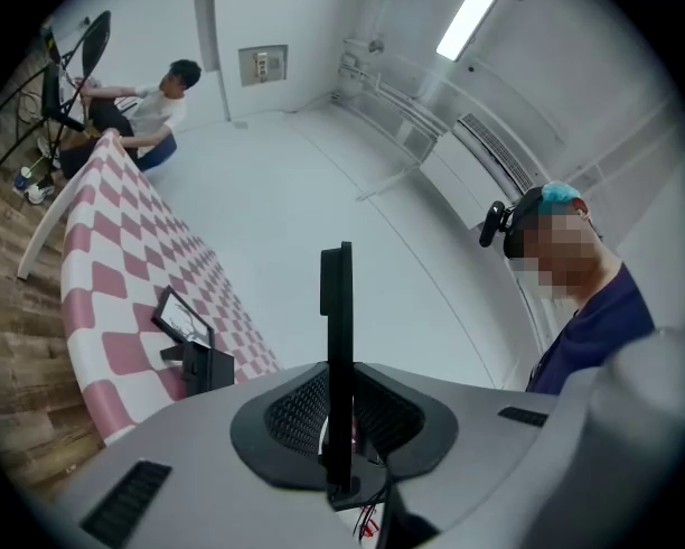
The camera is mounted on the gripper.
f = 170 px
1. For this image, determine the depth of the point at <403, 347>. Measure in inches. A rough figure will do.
45 inches
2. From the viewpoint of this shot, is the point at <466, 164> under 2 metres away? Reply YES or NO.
YES
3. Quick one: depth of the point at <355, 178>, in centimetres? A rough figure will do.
154 centimetres
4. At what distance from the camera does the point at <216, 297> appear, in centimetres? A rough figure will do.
65 centimetres
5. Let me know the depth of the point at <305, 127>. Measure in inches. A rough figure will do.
67 inches
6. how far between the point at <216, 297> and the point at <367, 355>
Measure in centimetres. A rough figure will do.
96 centimetres
